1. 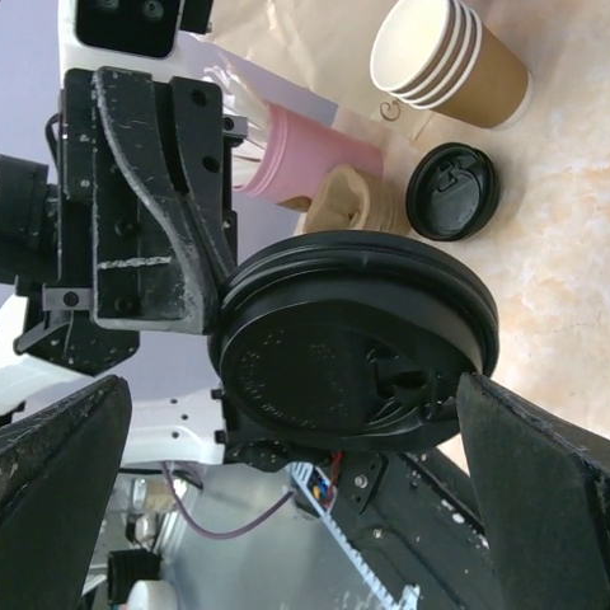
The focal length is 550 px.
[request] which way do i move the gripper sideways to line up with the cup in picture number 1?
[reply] right
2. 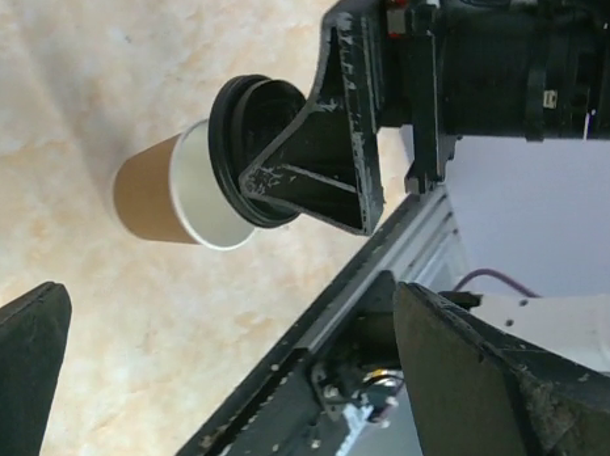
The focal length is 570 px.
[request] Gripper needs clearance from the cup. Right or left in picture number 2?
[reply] right
